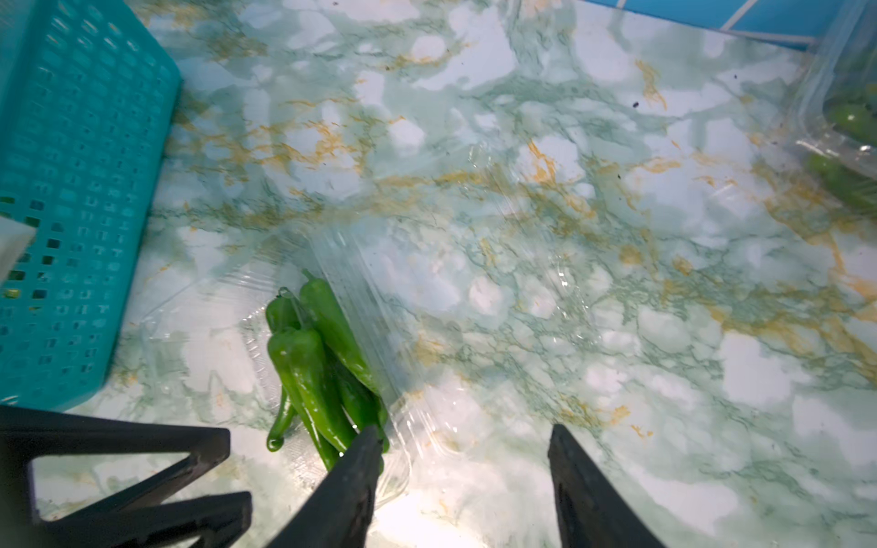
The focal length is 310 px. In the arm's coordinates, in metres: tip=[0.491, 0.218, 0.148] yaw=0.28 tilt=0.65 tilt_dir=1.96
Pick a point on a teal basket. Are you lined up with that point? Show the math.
Teal basket: at (89, 76)
Going straight down, the gripper lands at: (469, 379)
Gap right in the picture ~ -0.256 m
Gap up in the picture ~ 0.189 m
Picture right, in the arm's axes = (cos(yaw), sin(yaw)) = (cos(0.28), sin(0.28)) = (0.961, 0.276)
Picture up, in the arm's axes = (-sin(yaw), cos(yaw)) = (-0.276, 0.961)
Move = gap right * picture right + gap up * picture up = -0.256 * (0.961, 0.276) + 0.189 * (-0.276, 0.961) = (-0.298, 0.111) m
Goal = tip + move = (0.491, 0.218) + (-0.298, 0.111) = (0.193, 0.329) m
Length of the move = sqrt((-0.298)**2 + 0.111**2) = 0.318 m
Lined up (within 0.02 m)? 0.318 >= 0.02, so no
